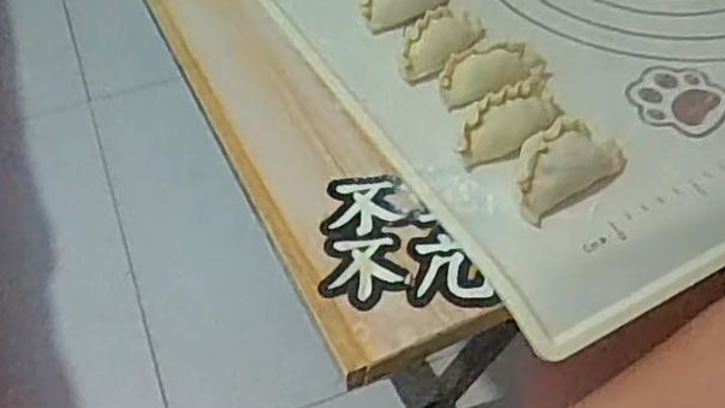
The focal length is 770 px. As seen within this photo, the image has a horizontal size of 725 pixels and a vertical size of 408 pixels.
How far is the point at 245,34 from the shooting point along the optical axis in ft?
1.428

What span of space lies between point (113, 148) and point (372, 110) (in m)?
0.890

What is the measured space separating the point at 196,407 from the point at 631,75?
62.7 cm

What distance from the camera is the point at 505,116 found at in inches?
14.35

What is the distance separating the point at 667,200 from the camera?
0.348 m

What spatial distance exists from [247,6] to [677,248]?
0.269 metres

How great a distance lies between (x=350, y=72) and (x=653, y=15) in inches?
6.95

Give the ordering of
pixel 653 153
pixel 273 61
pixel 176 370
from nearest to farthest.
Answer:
pixel 653 153
pixel 273 61
pixel 176 370

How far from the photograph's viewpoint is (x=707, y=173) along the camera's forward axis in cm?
35.8

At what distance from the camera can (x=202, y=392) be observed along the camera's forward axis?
850 mm

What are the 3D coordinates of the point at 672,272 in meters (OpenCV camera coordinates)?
(0.133, 0.029, 0.331)

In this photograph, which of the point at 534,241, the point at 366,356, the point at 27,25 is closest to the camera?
the point at 366,356

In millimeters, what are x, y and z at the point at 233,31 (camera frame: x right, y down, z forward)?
(-74, -98, 437)

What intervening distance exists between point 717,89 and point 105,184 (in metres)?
0.952

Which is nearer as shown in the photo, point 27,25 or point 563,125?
point 563,125

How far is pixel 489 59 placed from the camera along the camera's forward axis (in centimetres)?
39.0

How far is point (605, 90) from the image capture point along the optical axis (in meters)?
0.398

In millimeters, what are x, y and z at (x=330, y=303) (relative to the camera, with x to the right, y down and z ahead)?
(-14, 42, 320)

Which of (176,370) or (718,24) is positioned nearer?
(718,24)

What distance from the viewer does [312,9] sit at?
0.445m

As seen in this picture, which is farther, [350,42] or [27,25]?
[27,25]

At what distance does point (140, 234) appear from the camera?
99.1 cm

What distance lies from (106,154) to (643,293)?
1015 millimetres
